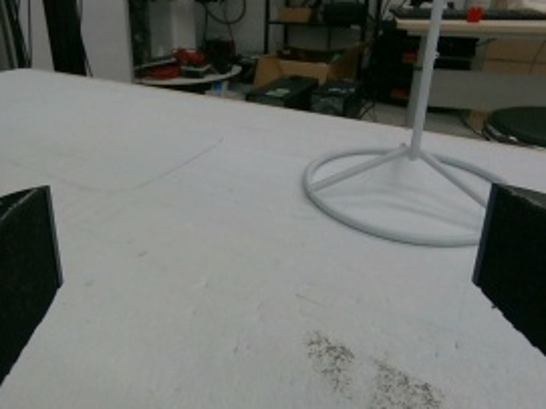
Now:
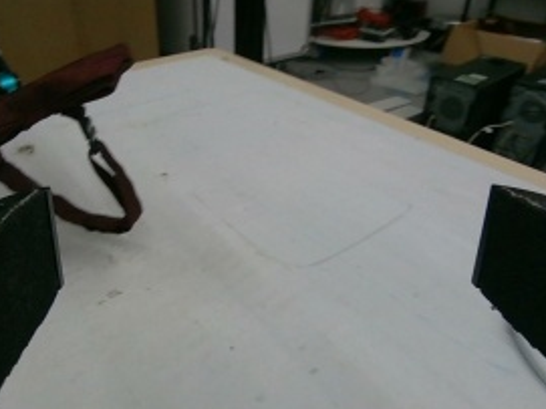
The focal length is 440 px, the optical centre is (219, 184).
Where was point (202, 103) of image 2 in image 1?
[16, 100]
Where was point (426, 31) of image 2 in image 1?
[237, 65]
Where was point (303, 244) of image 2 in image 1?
[126, 176]
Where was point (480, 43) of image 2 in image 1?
[281, 68]
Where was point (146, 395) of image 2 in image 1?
out of view
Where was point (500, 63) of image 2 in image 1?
[298, 78]
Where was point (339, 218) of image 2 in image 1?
[159, 155]
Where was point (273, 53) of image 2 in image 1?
hidden
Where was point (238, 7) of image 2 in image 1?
[55, 43]
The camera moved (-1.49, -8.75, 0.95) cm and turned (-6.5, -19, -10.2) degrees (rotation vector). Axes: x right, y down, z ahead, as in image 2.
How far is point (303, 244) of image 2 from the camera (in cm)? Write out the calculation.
Match in image 1: (126, 176)
Lens distortion: small
With the camera's turn undone = (126, 176) rotated by (6.5, 19, 10.2) degrees = (280, 123)
Shift in y = 123 − 244 = -121 px
Pixels from centre = 123 − 184 = -61 px
Depth = (focal length × move down − pixels from centre × move ahead) ÷ shift = (440 × (-8.75) − (-61) × 0.95) ÷ (-121) = (-3850 − (-57.95)) ÷ (-121) = -3792.05 ÷ (-121) = 31.3 cm
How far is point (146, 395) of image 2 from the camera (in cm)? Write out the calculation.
Match in image 1: out of view, so can't triangulate
Depth by eye ≈ 21.7 cm
